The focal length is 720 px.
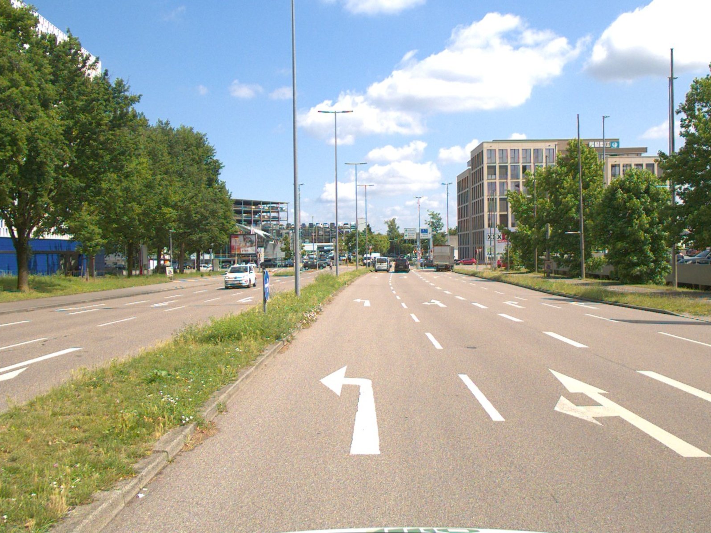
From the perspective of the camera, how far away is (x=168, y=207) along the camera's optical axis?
67.1 metres

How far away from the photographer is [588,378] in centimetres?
990

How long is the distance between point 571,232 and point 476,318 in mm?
37442

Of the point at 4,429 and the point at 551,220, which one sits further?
the point at 551,220

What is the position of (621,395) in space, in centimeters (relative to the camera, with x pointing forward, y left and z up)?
(857, -321, -149)

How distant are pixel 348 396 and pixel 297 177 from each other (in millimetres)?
18317

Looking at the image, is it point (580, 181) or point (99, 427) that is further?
point (580, 181)

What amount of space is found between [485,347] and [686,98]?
918 inches

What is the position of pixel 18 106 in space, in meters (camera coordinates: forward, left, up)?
(31.16, 14.35, 6.50)

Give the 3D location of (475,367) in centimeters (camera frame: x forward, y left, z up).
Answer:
(1081, -182, -147)

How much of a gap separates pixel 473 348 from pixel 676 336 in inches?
216

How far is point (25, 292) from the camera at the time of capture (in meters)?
42.0

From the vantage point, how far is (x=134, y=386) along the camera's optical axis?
27.0 ft

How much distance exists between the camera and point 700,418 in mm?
7365

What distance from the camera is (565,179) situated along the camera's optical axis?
55383mm

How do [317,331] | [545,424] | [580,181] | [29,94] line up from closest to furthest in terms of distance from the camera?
[545,424] < [317,331] < [29,94] < [580,181]

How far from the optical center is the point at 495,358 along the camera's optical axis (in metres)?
12.0

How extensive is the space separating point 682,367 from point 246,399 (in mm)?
6942

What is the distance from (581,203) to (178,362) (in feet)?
149

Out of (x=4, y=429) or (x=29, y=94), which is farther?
(x=29, y=94)

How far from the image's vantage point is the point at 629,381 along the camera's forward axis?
966cm

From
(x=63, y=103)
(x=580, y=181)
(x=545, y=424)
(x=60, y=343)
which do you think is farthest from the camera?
(x=580, y=181)

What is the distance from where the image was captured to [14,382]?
9.75m
